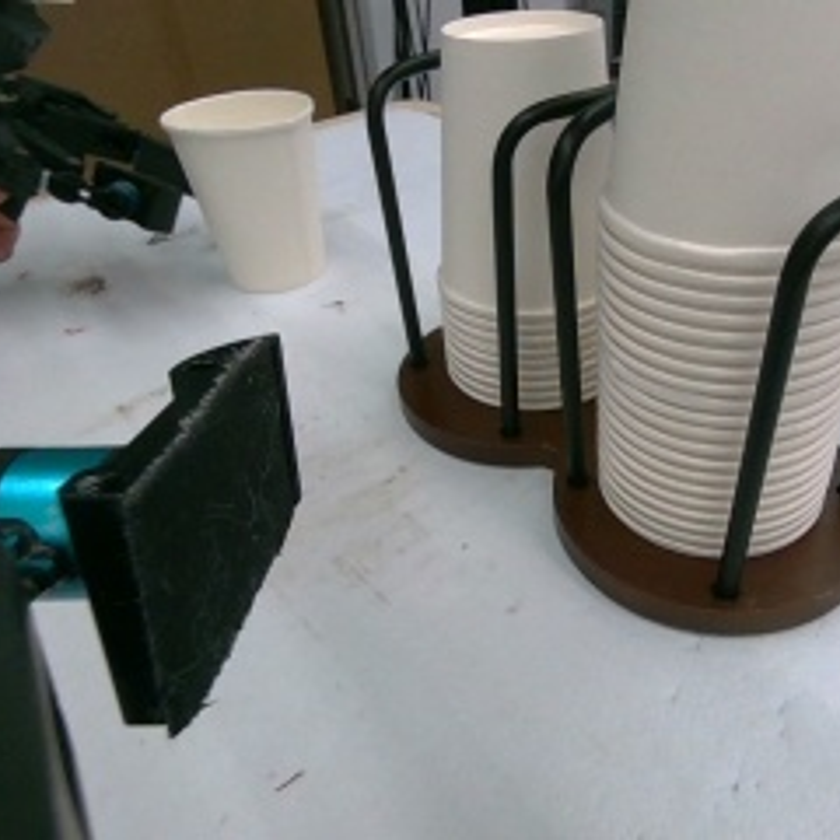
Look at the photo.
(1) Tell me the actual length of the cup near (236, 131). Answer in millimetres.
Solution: 110 millimetres
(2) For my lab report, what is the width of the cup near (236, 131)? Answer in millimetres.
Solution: 61 millimetres
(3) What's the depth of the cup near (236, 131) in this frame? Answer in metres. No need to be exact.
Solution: 0.36 metres
